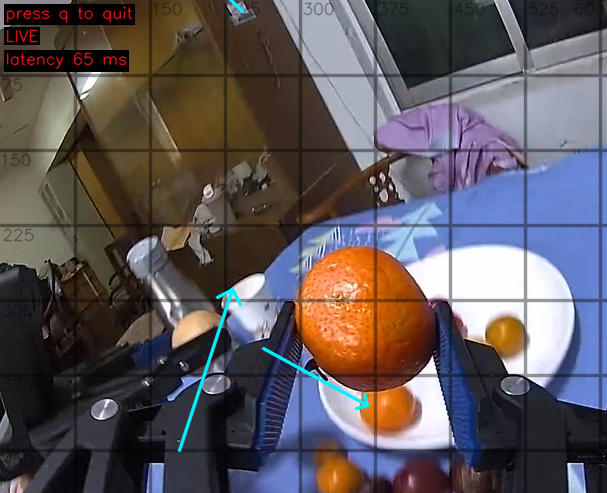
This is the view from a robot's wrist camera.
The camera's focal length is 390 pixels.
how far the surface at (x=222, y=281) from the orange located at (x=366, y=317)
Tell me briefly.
Roughly 1595 mm.
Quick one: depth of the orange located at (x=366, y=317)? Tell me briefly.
Looks like 103 mm.
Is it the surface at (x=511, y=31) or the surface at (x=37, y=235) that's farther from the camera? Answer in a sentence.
The more distant is the surface at (x=37, y=235).
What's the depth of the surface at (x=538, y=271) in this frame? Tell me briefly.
331 mm, roughly.
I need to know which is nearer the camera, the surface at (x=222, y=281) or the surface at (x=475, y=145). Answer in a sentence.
It's the surface at (x=475, y=145).
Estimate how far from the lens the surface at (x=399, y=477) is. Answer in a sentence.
That's 237 mm.
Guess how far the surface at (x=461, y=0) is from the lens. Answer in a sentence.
I'd estimate 1133 mm.
